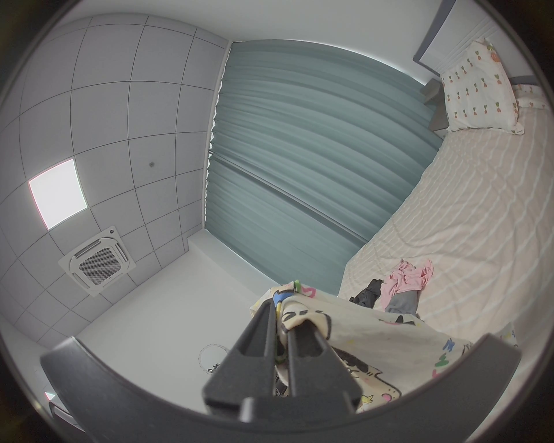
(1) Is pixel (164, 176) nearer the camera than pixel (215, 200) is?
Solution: Yep
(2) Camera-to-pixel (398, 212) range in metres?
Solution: 1.02 meters
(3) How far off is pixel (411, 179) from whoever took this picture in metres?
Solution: 1.06 meters
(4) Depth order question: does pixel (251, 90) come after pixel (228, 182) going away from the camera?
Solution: Nope
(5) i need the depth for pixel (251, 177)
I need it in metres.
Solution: 1.93 meters
